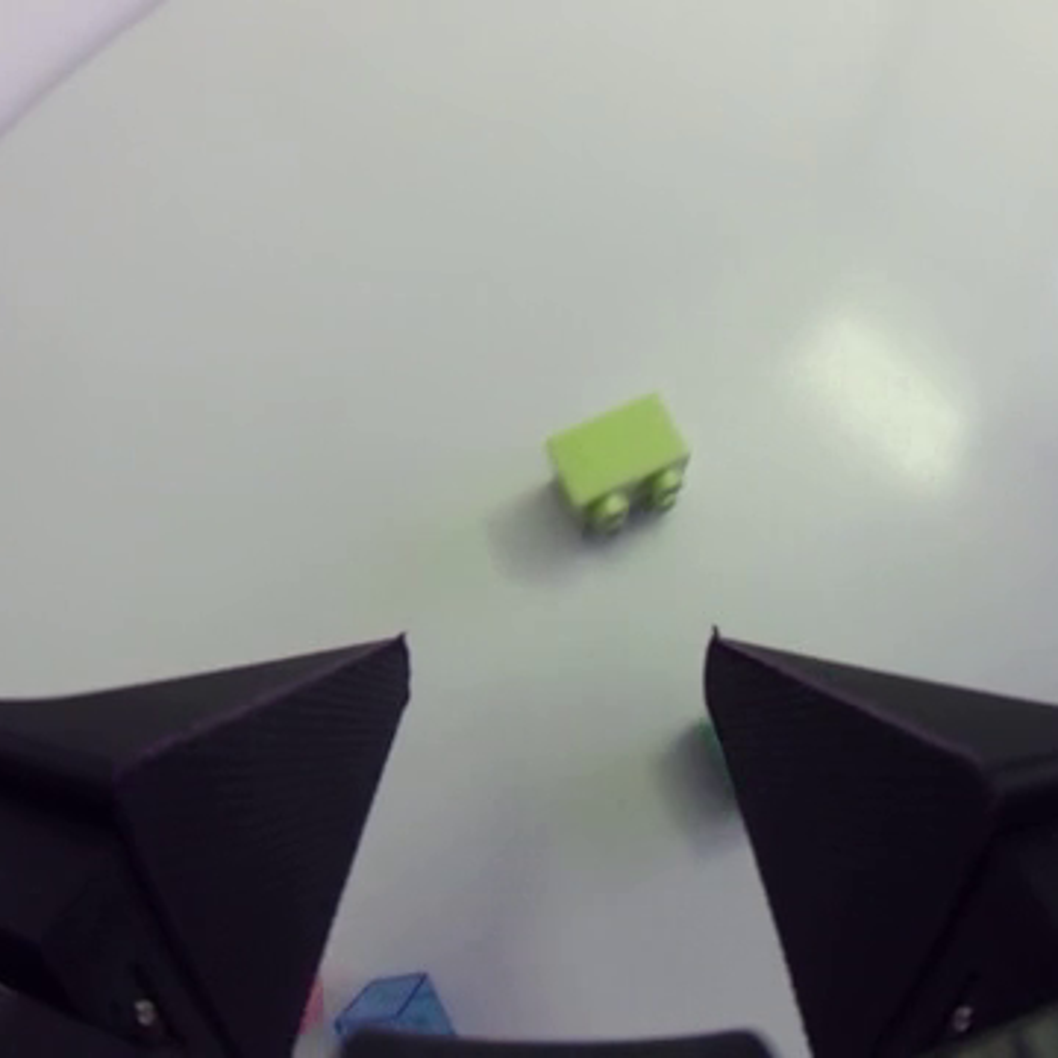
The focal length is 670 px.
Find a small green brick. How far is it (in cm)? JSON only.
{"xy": [618, 456], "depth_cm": 16.1}
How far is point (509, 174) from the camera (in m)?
0.231
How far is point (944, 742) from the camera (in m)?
0.047
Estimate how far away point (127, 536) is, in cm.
19.9
